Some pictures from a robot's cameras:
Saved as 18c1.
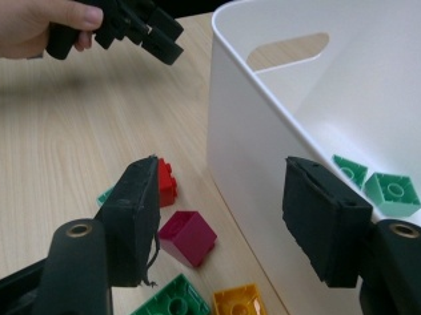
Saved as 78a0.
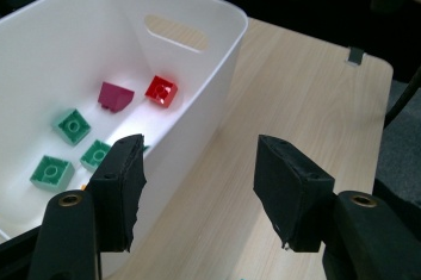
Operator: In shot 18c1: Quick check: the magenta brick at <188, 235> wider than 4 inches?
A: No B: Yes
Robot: A
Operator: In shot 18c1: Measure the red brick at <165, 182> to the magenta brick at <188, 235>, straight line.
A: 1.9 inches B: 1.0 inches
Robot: A
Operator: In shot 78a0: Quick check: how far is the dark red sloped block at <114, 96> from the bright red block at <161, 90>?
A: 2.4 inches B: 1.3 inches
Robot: A
